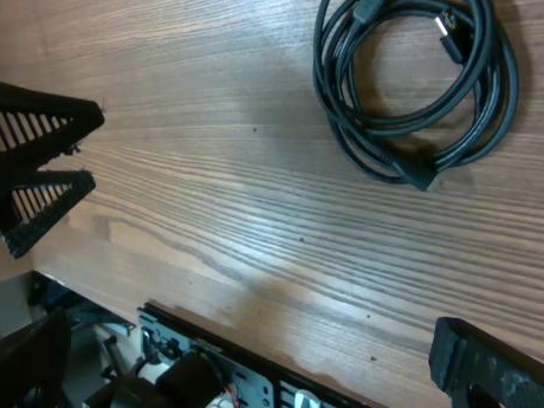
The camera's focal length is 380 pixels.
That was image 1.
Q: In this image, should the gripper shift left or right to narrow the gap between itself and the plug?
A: Right.
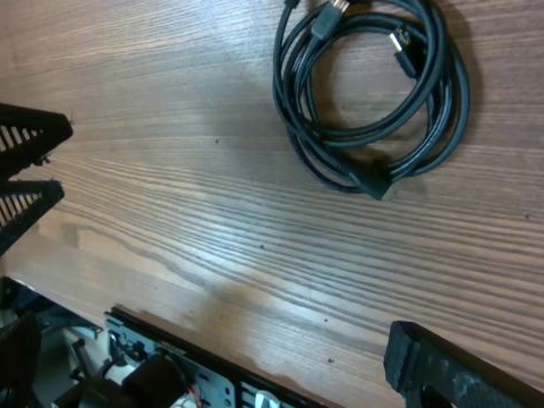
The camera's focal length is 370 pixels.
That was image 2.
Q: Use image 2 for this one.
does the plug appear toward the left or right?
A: Right.
